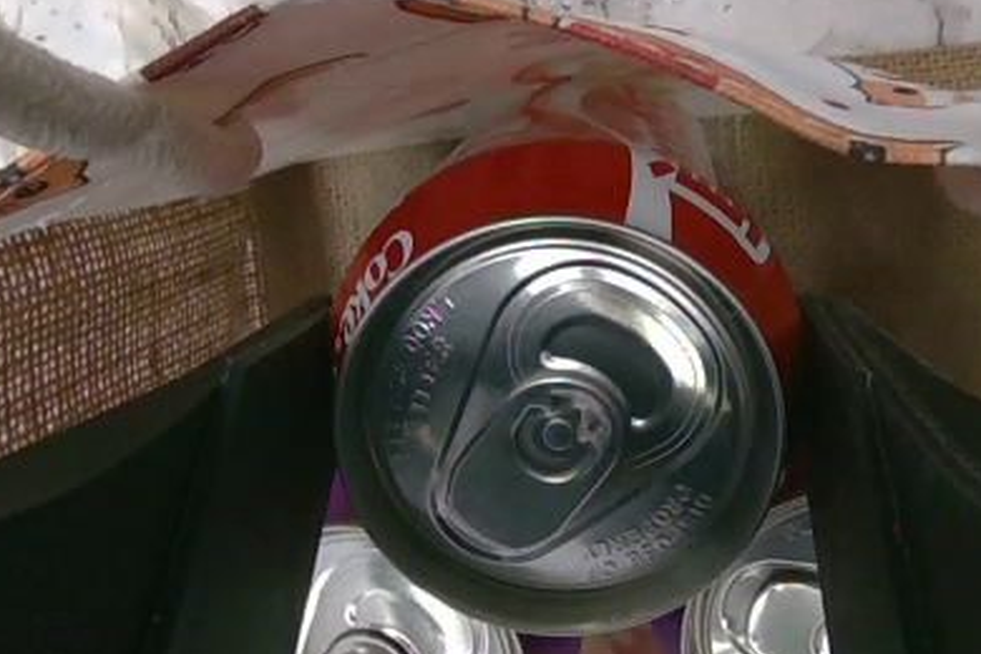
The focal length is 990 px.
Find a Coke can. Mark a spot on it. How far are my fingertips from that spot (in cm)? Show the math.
Where the fingertips would meet: pixel (572, 322), depth ≈ 14.9 cm
Coke can: pixel (569, 325), depth ≈ 11.5 cm
Ahead = object depth - fingertip depth = 11.5 - 14.9 = -3.4 cm
Right of the fingertips ≈ 0.1 cm
Down from the fingertips ≈ -0.4 cm
Straight-line distance = √(ahead² + right² + down²) = √((-3.4)² + 0.1² + (-0.4)²) = 3.4 cm
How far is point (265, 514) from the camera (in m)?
0.101
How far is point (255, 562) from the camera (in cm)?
9.8
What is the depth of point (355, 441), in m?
0.120
